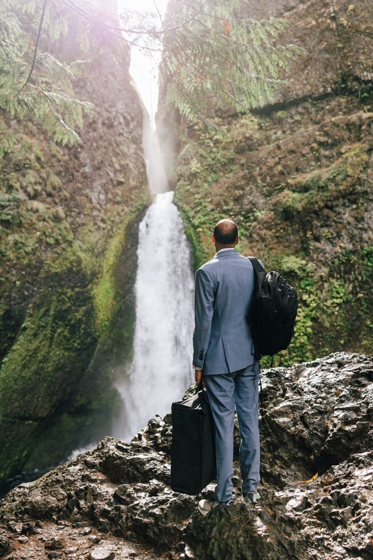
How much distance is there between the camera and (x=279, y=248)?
8.68 meters

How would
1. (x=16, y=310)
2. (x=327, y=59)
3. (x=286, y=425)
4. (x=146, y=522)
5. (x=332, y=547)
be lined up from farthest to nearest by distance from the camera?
(x=327, y=59)
(x=16, y=310)
(x=286, y=425)
(x=146, y=522)
(x=332, y=547)

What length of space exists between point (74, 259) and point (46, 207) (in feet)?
4.52

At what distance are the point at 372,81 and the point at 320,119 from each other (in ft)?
4.81

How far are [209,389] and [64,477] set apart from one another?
254cm

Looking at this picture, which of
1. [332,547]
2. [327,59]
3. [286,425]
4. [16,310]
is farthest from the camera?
[327,59]

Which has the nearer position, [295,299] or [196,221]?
[295,299]

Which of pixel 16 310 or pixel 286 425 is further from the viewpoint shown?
pixel 16 310

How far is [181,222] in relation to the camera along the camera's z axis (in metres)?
10.2

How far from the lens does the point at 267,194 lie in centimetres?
948

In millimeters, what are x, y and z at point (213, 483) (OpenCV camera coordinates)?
(233, 1759, 3018)

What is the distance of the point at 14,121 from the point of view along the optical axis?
823 centimetres

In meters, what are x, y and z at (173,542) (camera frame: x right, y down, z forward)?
(-0.09, 1.93, 2.57)

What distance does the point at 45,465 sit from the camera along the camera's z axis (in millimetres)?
6790

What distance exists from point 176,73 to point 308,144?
683 cm

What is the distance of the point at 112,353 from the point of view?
813cm

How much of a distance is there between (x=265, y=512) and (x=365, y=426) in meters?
1.24

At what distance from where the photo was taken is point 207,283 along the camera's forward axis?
8.17ft

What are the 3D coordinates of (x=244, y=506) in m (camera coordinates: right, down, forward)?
(0.40, 1.56, 2.41)

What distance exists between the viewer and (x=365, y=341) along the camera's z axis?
7288 mm

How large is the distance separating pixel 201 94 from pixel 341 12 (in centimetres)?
935

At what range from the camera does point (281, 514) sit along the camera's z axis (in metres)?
2.44

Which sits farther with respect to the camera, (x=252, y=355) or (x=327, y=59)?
(x=327, y=59)
